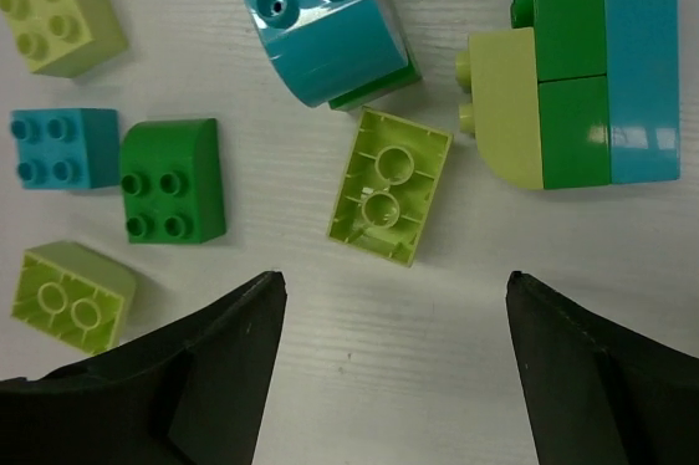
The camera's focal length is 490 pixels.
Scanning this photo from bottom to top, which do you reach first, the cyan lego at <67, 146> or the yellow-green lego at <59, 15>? The cyan lego.
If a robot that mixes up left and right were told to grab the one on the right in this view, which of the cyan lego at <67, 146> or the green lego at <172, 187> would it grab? The cyan lego.
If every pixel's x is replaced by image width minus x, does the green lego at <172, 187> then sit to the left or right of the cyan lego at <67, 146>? Left.
